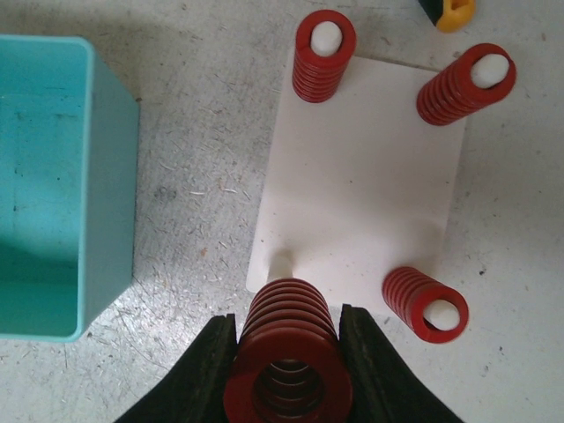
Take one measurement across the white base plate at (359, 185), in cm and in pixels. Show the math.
Actual span ≈ 16.7 cm
Opposite edges: (336, 306), (381, 61)
Span in pixels = √((381 - 336)² + (306 - 61)²) = 249 px
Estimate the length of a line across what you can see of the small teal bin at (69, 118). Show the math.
Actual span ≈ 14.1 cm
Opposite edges: (69, 38), (69, 340)
Span in pixels = 340 - 38 = 302 px
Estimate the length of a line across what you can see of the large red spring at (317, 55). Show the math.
Actual span ≈ 2.8 cm
Opposite edges: (294, 54), (350, 58)
Span in pixels = √((350 - 294)² + (58 - 54)²) = 56 px
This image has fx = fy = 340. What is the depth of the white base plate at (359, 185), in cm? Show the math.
Distance = focal length · actual span / span in pixels = 340 · 16.7 / 249 = 22.8 cm
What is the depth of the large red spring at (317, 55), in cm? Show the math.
Distance = focal length · actual span / span in pixels = 340 · 2.8 / 56 = 17.0 cm
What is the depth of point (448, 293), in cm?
16.6
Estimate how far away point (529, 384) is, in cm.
23.4
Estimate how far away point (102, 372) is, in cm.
23.4
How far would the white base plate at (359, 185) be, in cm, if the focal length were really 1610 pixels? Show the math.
Distance = focal length · actual span / span in pixels = 1610 · 16.7 / 249 = 108.0 cm
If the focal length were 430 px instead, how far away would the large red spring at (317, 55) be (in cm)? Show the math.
Distance = focal length · actual span / span in pixels = 430 · 2.8 / 56 = 21.5 cm
